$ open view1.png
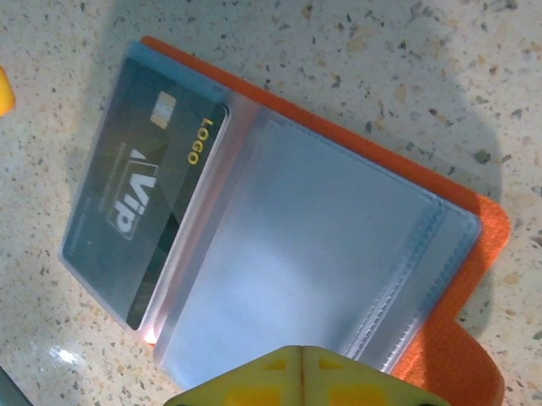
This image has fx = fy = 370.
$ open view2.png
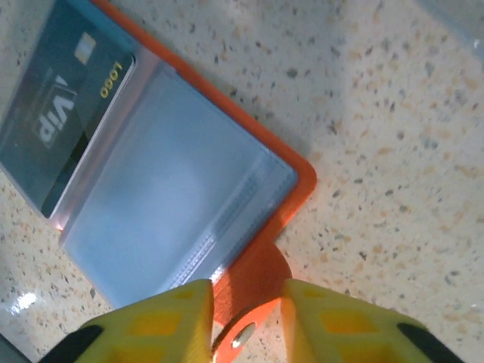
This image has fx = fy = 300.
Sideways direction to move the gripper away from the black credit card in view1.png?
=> right
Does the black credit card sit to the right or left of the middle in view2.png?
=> left
